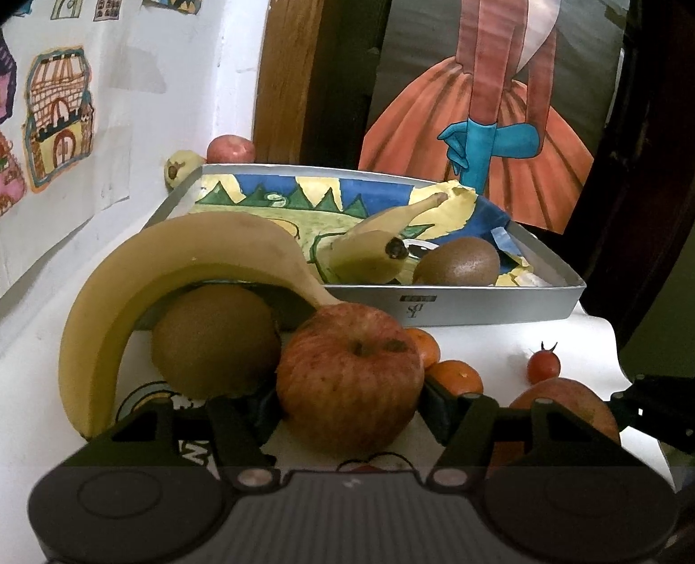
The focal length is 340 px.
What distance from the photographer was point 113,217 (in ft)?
0.860

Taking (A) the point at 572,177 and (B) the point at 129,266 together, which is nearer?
(B) the point at 129,266

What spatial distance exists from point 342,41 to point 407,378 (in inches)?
26.77

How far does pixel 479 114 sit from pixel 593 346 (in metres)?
0.586

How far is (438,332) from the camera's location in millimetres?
220

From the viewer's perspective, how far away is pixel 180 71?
12.08 inches

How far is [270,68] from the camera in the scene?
1.325 feet

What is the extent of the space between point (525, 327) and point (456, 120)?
566 millimetres

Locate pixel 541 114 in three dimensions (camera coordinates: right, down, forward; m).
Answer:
(0.449, -0.400, 0.608)

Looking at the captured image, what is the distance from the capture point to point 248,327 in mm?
141

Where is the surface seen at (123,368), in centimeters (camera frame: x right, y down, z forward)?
(-12.7, 4.7, 15.2)

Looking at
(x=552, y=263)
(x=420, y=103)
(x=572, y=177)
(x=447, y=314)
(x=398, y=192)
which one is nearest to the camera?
(x=447, y=314)

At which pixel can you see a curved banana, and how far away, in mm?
(171, 268), 140 mm

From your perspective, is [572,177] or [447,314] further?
[572,177]

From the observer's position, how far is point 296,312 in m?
0.177

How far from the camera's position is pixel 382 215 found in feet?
0.885

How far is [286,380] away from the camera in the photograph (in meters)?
0.117

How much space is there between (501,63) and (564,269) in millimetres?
569
